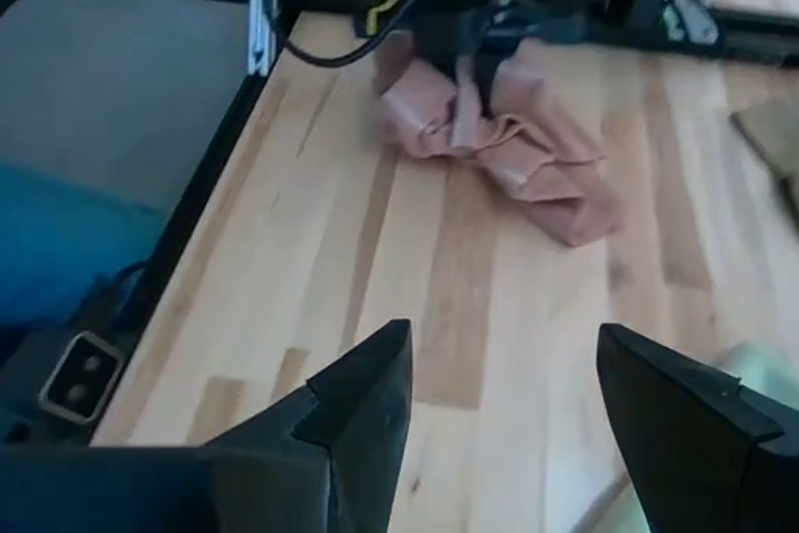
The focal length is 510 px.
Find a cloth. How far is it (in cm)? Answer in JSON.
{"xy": [527, 145], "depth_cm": 41.5}
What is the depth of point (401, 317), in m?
0.357
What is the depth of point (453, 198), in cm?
41.8
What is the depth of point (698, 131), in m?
0.480
